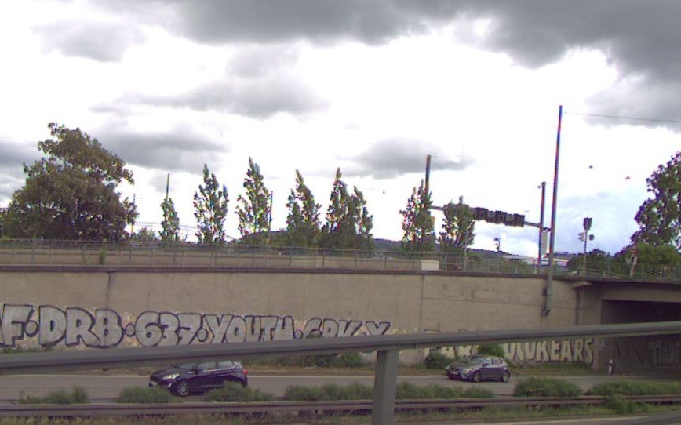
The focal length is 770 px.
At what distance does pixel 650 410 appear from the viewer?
34963 millimetres

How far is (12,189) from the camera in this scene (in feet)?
143

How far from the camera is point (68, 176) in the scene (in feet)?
138

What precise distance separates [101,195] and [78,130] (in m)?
5.26

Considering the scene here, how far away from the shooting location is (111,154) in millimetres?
46600

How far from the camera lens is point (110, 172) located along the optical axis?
46.2 meters

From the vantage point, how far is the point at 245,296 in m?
41.2

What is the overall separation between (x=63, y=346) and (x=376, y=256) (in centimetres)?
2831

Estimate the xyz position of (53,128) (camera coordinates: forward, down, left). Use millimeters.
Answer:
(43528, -4828, 16736)

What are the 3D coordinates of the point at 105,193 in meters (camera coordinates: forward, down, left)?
(44.75, -1.17, 13.98)

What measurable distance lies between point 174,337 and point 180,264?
358 centimetres

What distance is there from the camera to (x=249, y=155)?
56.4 meters

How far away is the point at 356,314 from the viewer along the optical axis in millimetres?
46862

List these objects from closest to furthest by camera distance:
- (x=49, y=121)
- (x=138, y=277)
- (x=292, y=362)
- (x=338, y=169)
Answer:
(x=138, y=277) < (x=292, y=362) < (x=49, y=121) < (x=338, y=169)

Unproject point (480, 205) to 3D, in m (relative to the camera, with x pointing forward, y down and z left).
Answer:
(82.93, -0.62, -13.75)

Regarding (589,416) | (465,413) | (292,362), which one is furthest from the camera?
(292,362)

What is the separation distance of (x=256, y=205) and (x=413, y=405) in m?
29.3

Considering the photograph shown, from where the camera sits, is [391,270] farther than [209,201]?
No

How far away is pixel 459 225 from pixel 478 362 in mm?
25914

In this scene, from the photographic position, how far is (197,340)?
128 ft

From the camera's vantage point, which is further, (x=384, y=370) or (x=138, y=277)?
(x=384, y=370)

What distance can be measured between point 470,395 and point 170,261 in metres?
15.9

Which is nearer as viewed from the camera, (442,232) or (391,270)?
(391,270)
